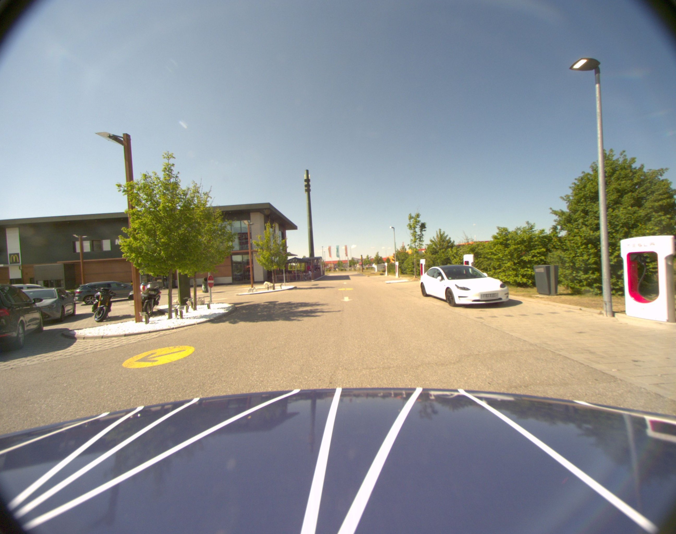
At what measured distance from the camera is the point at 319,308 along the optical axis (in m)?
9.77

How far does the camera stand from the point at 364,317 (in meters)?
7.69

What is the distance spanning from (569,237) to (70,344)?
1631 cm

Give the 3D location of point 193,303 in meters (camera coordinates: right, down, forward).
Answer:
(-5.61, 1.32, 9.16)

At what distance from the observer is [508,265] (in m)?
11.6

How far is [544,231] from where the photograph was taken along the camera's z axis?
1112cm

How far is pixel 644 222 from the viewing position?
760 centimetres

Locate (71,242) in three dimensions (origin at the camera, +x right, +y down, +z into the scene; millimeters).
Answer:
(-33234, -3424, 29414)

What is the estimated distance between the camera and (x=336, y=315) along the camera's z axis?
26.3 ft

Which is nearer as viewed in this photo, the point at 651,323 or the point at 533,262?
the point at 651,323

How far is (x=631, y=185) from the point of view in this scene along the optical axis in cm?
941

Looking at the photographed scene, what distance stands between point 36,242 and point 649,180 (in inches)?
2117

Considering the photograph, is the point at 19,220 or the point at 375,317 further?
the point at 19,220

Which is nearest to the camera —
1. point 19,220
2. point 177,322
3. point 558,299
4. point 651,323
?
point 651,323

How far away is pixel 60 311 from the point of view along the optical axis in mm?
9258

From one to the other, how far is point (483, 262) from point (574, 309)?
7.59 meters

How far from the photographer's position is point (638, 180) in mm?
9417

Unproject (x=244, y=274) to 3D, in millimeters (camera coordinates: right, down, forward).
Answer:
(-11668, 656, 29254)

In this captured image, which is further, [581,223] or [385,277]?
[385,277]

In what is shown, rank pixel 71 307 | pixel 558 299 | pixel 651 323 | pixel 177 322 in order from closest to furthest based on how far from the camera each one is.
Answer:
pixel 651 323, pixel 177 322, pixel 558 299, pixel 71 307

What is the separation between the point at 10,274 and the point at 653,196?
57308 millimetres

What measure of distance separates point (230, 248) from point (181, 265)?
330 cm

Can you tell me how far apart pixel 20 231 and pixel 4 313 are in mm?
40855
